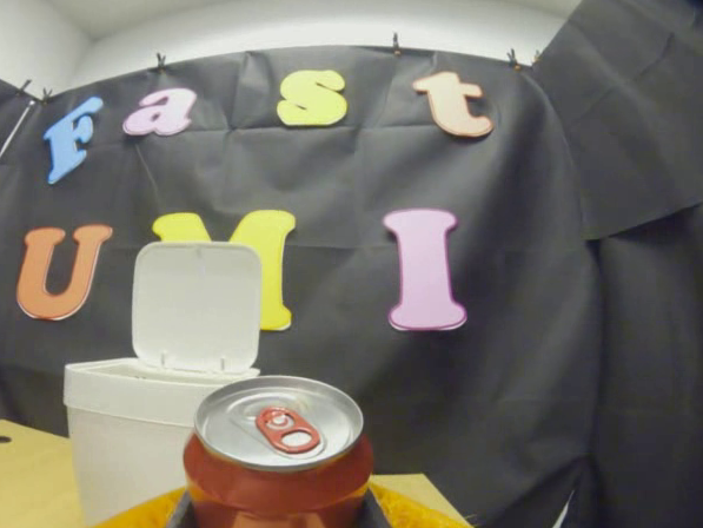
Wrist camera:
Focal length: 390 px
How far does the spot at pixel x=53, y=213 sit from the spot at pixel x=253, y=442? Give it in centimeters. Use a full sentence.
The Euclidean distance from the spot at pixel x=253, y=442 to the spot at pixel x=53, y=213 measures 113.1 cm.
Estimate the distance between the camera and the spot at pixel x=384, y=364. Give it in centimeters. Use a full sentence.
The spot at pixel x=384, y=364 lies at roughly 74.2 cm from the camera.
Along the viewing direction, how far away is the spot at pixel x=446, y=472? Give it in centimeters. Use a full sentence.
The distance between the lens and the spot at pixel x=446, y=472 is 69.3 cm.
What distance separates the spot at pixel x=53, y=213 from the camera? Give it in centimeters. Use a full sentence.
Measured from the camera, the spot at pixel x=53, y=213 is 83.6 cm away.
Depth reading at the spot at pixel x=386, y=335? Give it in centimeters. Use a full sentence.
From where the picture was taken, the spot at pixel x=386, y=335 is about 75.6 cm away.
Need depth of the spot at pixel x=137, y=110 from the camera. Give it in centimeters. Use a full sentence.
The camera is separated from the spot at pixel x=137, y=110 by 96.5 cm.
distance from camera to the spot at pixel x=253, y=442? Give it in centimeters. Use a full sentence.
In this image, the depth of the spot at pixel x=253, y=442 is roughly 9.5 cm.
